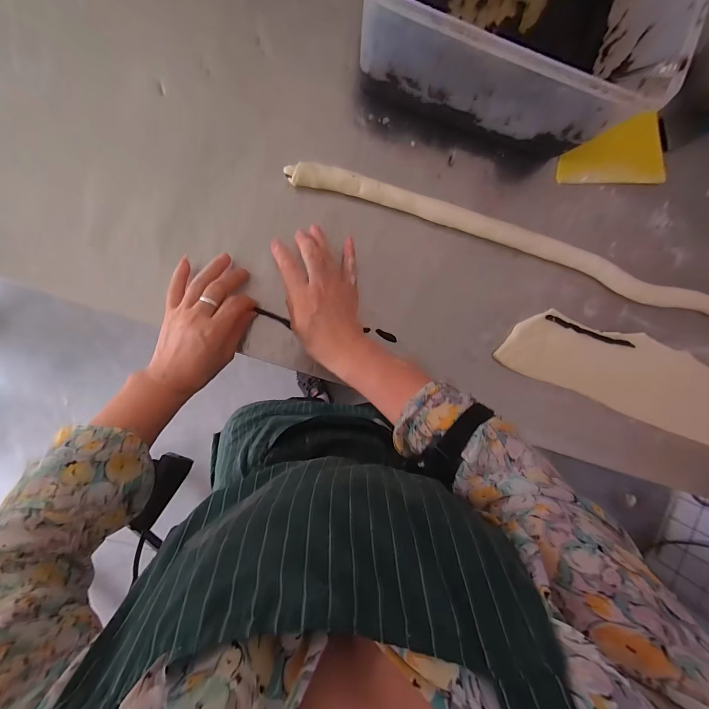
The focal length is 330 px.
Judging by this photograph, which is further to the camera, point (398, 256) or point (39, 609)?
point (398, 256)

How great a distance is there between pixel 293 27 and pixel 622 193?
1.585 ft

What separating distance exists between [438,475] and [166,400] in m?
0.28

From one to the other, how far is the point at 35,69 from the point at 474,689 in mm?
634

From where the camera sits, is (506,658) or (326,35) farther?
(326,35)

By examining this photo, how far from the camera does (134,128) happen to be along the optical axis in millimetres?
371

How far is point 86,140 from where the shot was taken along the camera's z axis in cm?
36.4

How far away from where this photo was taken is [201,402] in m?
1.08

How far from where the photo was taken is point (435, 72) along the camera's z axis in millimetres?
341

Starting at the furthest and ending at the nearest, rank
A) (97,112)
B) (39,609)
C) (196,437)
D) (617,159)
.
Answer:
(196,437)
(617,159)
(97,112)
(39,609)

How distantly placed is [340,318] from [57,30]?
1.421ft

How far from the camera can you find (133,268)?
38.3 centimetres

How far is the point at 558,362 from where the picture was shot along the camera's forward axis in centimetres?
47.3

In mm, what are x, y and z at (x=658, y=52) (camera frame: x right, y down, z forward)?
(317, -314, 341)

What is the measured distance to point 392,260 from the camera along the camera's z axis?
42.2cm

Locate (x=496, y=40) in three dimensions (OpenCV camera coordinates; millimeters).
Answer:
(126, -278, 289)

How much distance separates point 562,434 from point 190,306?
536 millimetres

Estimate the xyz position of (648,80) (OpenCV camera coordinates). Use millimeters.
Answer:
(306, -286, 340)

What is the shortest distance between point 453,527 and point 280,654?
107 millimetres

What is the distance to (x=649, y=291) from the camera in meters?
0.47

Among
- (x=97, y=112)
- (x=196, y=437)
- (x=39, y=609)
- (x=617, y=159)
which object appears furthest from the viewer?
(x=196, y=437)

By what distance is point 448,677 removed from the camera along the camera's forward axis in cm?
13.2

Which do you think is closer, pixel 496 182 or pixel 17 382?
pixel 496 182
